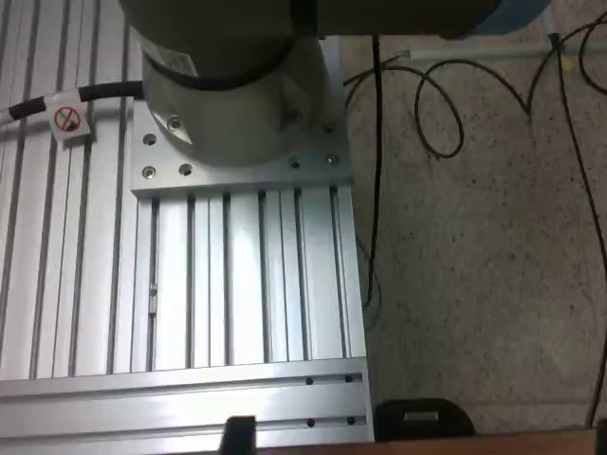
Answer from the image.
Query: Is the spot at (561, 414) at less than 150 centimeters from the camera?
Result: Yes.
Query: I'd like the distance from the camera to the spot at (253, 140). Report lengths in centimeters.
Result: 44.6 centimeters.
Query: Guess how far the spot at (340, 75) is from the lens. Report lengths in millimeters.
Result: 502 millimeters.
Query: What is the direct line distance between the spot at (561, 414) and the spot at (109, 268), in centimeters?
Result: 103.6 centimeters.
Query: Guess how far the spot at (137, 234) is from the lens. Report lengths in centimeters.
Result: 47.8 centimeters.
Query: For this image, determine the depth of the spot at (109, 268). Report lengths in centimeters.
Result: 47.0 centimeters.
